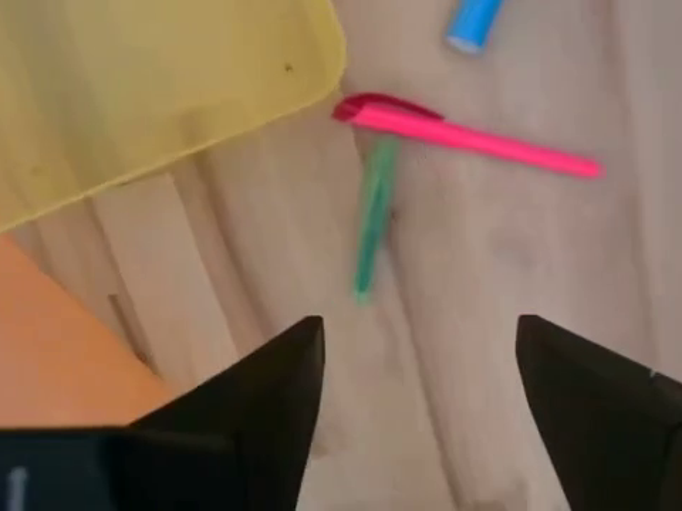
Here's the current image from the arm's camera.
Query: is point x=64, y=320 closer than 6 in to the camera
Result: No
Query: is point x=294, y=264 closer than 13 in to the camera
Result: Yes
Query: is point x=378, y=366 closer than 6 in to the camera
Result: No
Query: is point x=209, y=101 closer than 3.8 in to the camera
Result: No
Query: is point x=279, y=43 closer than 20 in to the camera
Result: Yes
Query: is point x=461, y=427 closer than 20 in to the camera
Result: Yes
